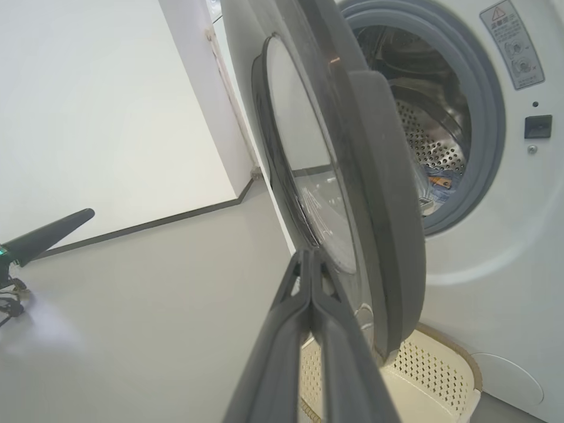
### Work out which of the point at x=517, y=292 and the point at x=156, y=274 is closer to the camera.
The point at x=517, y=292.

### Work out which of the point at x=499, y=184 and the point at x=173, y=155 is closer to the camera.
The point at x=499, y=184.

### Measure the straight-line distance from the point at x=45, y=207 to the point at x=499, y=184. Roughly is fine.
93 inches.

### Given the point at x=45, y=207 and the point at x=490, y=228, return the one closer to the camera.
The point at x=490, y=228.

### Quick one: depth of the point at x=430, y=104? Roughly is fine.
13 inches.

